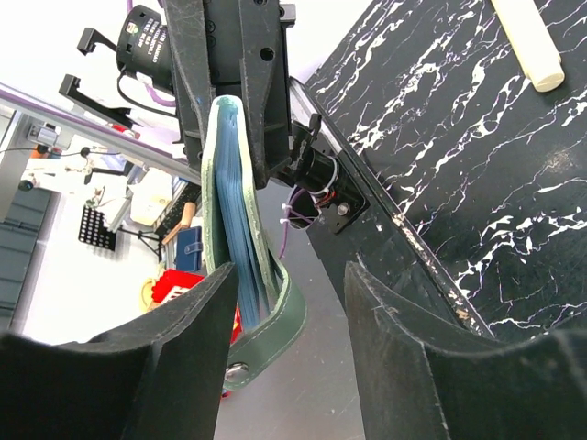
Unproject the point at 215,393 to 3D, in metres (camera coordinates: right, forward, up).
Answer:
(-0.024, 0.107, -0.051)

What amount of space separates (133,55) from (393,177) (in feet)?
1.099

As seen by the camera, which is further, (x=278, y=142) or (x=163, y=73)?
(x=163, y=73)

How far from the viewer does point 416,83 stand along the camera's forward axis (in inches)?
19.66

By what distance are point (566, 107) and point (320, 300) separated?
0.356 m

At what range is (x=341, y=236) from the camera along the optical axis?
51.8 cm

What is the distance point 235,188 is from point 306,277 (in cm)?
41.8

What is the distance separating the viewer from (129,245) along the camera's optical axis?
9.374 feet

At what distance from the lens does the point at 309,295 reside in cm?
52.8

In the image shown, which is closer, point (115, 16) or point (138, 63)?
point (138, 63)

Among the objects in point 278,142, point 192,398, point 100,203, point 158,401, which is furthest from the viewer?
point 100,203

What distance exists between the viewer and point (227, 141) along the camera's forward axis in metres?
0.149

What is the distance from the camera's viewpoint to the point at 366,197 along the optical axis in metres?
0.505

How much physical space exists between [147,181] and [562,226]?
967mm

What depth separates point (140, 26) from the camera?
10.60 inches

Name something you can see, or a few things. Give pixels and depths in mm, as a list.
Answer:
- holder [231, 183]: 139 mm

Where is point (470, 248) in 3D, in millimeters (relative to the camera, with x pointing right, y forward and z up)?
(183, 371, -26)

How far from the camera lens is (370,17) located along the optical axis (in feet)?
2.071
